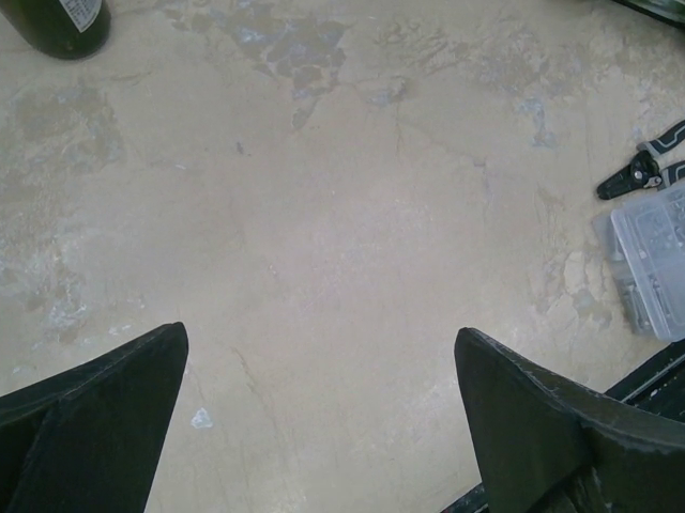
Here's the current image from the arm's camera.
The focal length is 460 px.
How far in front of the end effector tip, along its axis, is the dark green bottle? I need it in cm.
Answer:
28.4 centimetres
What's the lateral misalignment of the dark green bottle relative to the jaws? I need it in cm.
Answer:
20.5 centimetres to the left
